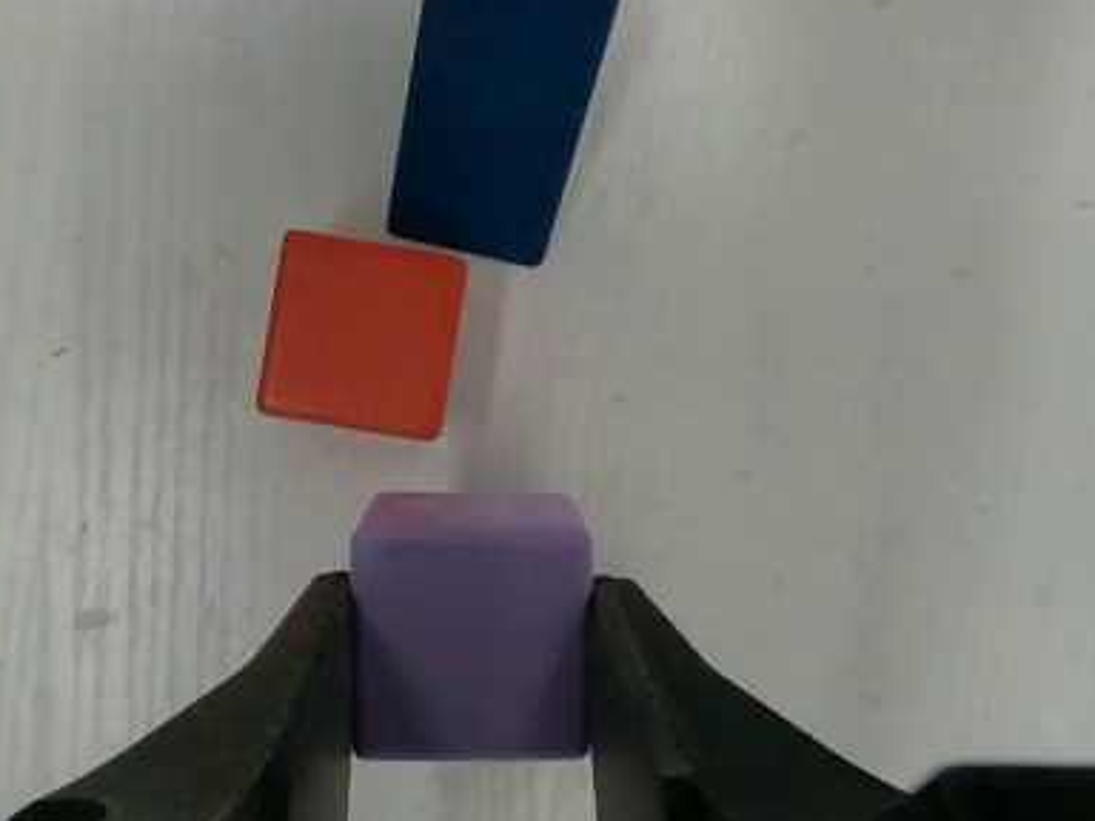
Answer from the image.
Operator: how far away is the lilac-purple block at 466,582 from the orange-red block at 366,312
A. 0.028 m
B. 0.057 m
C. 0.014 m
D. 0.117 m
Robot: B
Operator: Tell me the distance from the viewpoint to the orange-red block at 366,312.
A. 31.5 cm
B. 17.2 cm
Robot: B
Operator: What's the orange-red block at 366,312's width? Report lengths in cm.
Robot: 2.8 cm.
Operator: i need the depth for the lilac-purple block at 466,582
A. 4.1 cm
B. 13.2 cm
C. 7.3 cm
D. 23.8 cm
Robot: B
